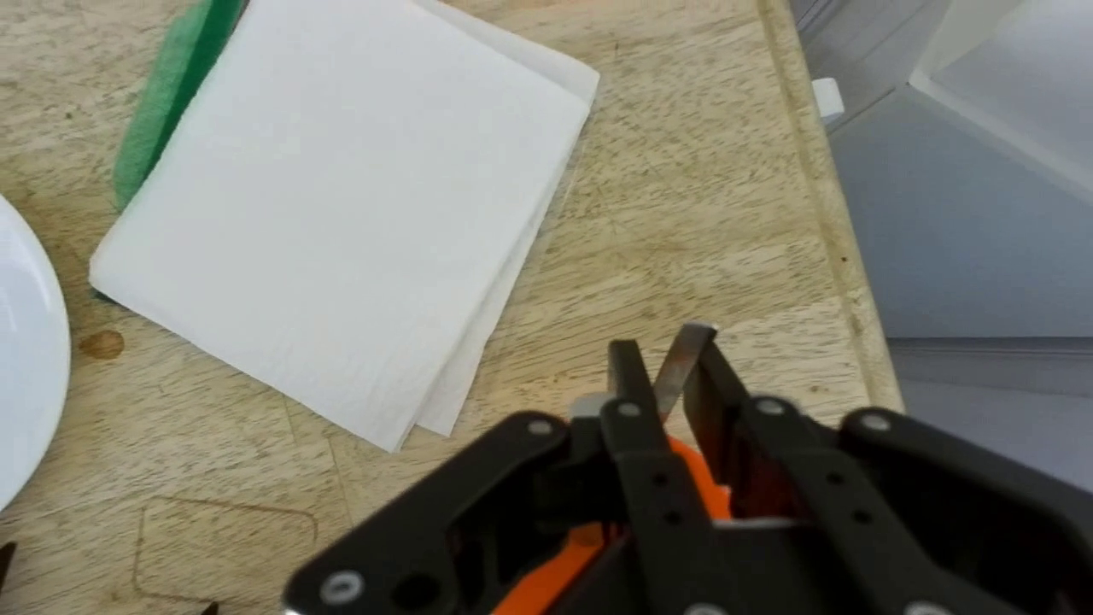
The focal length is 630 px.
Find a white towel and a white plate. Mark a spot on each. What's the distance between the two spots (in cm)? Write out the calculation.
White towel: pixel (317, 244), depth: about 25.5 cm
White plate: pixel (36, 357), depth: about 24.5 cm
Difference across the image: about 11.5 cm
Depth difference = 25.5 - 24.5 = 1.0 cm
Straight-line distance = sqrt(difference across the image^2 + depth difference^2) = sqrt(11.5^2 + 1.0^2) = 11.5 cm
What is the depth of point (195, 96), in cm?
25.7
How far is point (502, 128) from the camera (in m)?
0.258
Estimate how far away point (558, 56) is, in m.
0.260
